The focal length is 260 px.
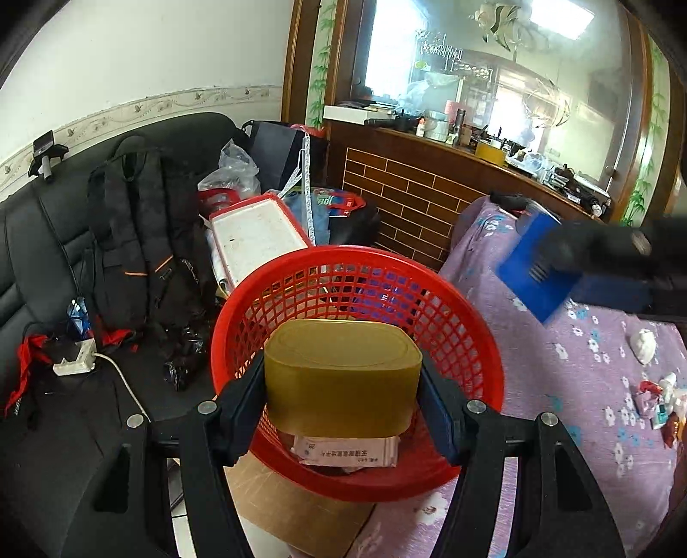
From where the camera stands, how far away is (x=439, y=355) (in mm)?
230

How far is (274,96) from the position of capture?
3.855 ft

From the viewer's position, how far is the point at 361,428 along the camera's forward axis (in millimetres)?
90

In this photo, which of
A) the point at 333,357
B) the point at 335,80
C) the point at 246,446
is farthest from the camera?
the point at 335,80

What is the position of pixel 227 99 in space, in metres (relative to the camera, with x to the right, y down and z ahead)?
(-0.556, -0.905, 0.961)

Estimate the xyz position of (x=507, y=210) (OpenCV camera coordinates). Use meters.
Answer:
(0.399, -0.181, 0.526)

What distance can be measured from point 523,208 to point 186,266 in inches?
32.28

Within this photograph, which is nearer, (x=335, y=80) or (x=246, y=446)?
(x=246, y=446)

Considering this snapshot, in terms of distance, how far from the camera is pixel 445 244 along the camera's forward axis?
0.929 meters

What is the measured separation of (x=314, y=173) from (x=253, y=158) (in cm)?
29.3

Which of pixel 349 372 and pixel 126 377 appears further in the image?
pixel 126 377

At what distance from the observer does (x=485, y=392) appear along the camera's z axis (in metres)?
0.162

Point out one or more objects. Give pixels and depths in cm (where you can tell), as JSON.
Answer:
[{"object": "black backpack", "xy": [129, 241], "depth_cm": 45.9}, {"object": "purple floral cloth", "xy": [571, 386]}, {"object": "red mesh basket", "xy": [490, 369]}, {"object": "brick-patterned wooden desk", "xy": [412, 193], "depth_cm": 91.7}, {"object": "black sofa", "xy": [39, 266]}, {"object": "red-rimmed white tray", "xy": [258, 236], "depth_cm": 66.2}]

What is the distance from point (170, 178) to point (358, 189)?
0.756 m

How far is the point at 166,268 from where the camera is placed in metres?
0.509

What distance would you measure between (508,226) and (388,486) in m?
0.534

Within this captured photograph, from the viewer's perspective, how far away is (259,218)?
2.290 feet

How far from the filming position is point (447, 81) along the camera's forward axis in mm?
762
